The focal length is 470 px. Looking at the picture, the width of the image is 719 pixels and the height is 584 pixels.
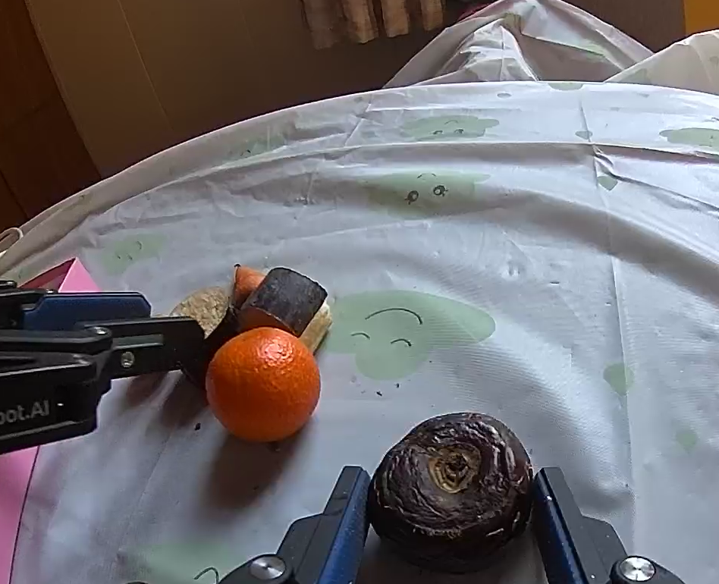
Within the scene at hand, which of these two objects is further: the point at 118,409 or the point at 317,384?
the point at 118,409

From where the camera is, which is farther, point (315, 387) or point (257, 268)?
point (257, 268)

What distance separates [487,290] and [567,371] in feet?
0.168

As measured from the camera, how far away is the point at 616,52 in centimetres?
53.5

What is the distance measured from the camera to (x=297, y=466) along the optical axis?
146mm

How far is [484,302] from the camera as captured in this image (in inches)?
6.97

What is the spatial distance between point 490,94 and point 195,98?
1241mm

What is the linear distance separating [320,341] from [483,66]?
1.413 ft

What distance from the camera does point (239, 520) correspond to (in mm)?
136

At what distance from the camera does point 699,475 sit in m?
0.098

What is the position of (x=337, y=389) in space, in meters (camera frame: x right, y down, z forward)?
(-0.008, 0.035, 0.167)

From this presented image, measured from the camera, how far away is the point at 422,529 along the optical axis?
98 mm

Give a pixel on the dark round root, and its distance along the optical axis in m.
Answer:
[451,495], 0.101 m

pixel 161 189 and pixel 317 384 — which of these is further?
pixel 161 189

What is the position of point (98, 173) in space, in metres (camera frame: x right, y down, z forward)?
(-1.054, -0.497, 1.619)

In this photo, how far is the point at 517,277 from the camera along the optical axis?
0.182 metres

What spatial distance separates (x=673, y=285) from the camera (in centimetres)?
15.4

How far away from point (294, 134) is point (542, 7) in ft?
1.530
